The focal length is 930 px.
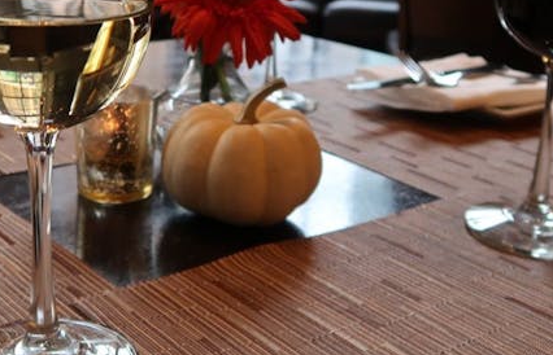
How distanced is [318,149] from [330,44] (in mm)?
754

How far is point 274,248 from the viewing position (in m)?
0.71

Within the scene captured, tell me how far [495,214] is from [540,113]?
14.6 inches

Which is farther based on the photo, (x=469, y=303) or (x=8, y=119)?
(x=469, y=303)

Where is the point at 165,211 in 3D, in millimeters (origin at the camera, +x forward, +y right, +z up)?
(775, -93, -29)

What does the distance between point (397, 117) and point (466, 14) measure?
117 centimetres

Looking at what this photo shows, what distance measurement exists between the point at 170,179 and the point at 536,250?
0.29 meters

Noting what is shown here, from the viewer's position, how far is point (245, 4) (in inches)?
31.4

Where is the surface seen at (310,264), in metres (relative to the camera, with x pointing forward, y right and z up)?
(0.69, 0.02, -0.06)

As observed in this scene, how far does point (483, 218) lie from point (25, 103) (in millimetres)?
440

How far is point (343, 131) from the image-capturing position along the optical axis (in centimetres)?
102

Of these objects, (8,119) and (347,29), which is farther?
(347,29)

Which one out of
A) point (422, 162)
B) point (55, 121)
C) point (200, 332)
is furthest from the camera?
point (422, 162)

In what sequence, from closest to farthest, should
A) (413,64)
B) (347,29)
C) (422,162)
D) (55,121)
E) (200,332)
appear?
(55,121)
(200,332)
(422,162)
(413,64)
(347,29)

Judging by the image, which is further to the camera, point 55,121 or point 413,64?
point 413,64

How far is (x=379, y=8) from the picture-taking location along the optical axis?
430cm

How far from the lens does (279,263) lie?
2.26 ft

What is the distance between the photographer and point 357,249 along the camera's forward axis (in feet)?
2.37

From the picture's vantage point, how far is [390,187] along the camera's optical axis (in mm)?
866

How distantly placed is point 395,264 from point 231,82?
45 cm

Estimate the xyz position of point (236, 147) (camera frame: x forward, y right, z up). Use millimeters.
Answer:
(717, -31, 24)

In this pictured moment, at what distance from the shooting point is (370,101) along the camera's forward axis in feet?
3.74

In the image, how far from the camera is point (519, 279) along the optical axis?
2.28ft
